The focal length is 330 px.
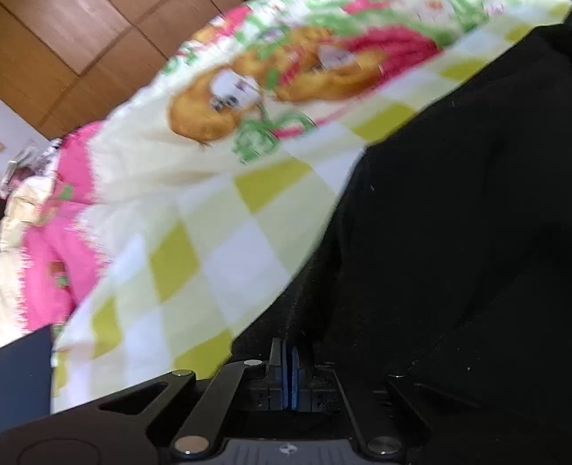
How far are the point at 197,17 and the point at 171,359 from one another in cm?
188.3

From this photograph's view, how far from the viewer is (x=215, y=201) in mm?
262

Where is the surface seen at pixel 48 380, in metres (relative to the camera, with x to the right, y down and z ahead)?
(-0.293, 0.171, 0.290)

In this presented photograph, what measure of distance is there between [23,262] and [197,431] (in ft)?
1.876

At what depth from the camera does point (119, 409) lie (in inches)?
2.63

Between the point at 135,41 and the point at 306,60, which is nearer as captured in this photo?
the point at 306,60

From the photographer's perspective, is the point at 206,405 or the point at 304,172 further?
the point at 304,172

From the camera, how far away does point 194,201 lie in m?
0.276

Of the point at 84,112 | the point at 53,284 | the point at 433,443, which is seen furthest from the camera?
the point at 84,112

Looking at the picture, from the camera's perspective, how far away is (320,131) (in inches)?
11.46

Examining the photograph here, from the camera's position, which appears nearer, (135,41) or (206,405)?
(206,405)

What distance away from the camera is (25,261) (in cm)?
42.9

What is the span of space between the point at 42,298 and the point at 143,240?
26.3cm

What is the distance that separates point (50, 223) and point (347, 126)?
0.500m

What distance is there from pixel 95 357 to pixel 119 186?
0.989 ft

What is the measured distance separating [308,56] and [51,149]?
1181 mm

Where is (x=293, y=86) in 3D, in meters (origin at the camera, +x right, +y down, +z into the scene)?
(0.009, -0.173, 0.358)

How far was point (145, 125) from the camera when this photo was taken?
19.40 inches

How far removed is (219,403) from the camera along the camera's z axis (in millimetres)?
73

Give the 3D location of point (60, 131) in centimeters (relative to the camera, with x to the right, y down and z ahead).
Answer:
(-132.0, -64.3, 153.3)

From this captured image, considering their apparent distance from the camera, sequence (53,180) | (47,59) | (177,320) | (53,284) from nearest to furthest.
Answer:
(177,320) → (53,284) → (53,180) → (47,59)

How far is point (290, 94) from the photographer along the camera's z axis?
0.356 meters

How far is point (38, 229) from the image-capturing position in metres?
0.486
